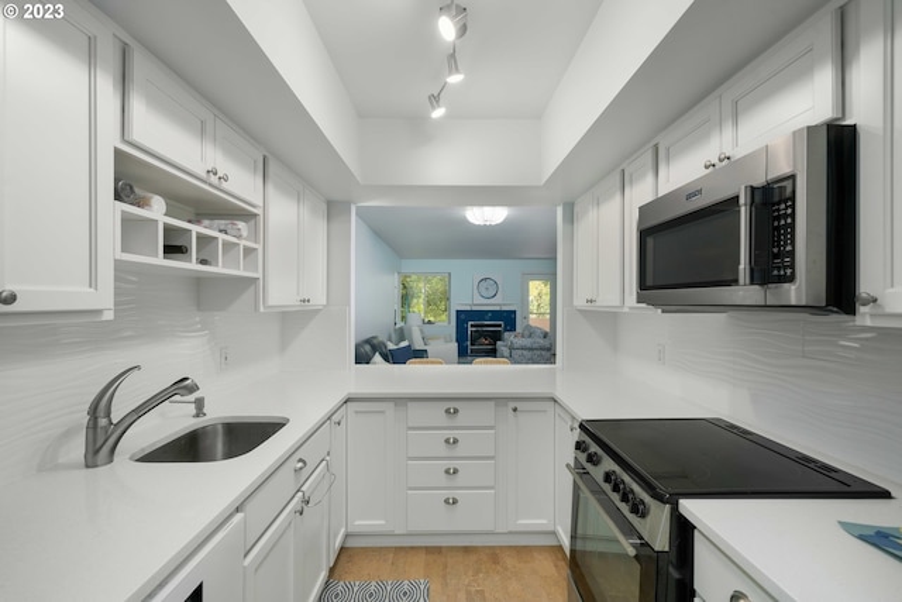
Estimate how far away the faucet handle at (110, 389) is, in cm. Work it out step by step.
Edge pixels: (87, 416), (140, 365)
Actual size ≈ 20.8 cm
Apparent size = √((140 - 87)² + (416 - 365)²) = 74 px
Focal length ≈ 420 px
Depth = focal length · actual size / apparent size = 420 · 20.8 / 74 = 118.1 cm
